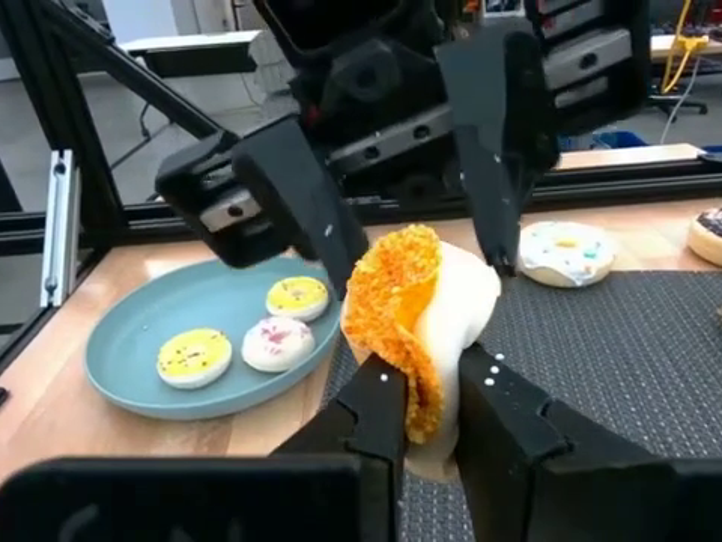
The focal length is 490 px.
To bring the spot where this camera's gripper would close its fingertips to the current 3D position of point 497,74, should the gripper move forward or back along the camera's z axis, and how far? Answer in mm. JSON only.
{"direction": "forward", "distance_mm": 35}

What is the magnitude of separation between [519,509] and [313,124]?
0.497 feet

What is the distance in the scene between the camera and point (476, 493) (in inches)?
3.22

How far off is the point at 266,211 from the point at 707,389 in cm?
28.3

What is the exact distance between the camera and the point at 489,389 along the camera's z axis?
0.08 meters

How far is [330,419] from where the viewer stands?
0.223ft

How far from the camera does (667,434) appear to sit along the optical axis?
0.855ft

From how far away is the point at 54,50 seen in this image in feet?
1.42

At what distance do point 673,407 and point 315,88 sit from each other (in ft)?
0.87

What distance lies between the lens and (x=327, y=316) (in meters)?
0.37

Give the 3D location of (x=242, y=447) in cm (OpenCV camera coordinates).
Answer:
(-6.8, 10.2, 28.2)

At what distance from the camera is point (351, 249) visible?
0.477ft

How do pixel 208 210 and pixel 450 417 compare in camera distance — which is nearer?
pixel 450 417

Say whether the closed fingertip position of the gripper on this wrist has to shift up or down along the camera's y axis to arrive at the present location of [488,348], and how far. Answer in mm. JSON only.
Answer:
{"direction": "down", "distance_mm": 35}

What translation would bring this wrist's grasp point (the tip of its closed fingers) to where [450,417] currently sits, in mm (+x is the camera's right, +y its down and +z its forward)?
(2, 7, -22)

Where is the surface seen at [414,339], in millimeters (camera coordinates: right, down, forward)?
(10, 12, 88)

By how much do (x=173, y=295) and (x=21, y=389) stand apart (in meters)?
0.12

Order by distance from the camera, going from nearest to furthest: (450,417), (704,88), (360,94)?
(450,417), (360,94), (704,88)

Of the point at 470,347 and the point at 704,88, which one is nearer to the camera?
the point at 470,347

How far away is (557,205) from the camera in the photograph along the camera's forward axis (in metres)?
0.51

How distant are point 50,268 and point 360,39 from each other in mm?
400

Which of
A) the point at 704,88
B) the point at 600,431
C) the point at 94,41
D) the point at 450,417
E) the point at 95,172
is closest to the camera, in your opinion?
the point at 600,431

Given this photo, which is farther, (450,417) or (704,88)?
(704,88)

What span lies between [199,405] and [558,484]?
26.8cm

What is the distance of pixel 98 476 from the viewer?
0.04 meters

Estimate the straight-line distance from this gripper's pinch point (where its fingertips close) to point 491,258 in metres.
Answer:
0.03

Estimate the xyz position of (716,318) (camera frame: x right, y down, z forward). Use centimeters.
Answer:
(25.7, 3.4, 34.1)
